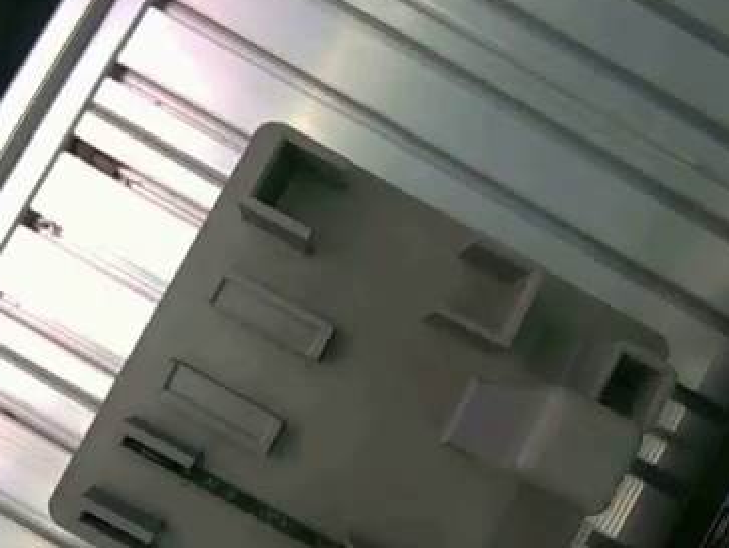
The z-distance from the camera to the grey holder tray at x=342, y=368 is 35.6 cm.
The z-distance from the camera to the spot at pixel x=17, y=518 is 34.9 cm.
The spot at pixel x=360, y=77 appears at a camera distance of 37.9 cm.
The estimated depth of the spot at pixel x=306, y=422 from the camera is 35.2 cm.
As for the spot at pixel x=426, y=394 and the spot at pixel x=639, y=438, the farther away is the spot at pixel x=426, y=394.
The distance between the lens and the spot at pixel x=681, y=482 is 37.3 cm.
The range from the camera to the spot at pixel x=695, y=99 is 39.0 cm.
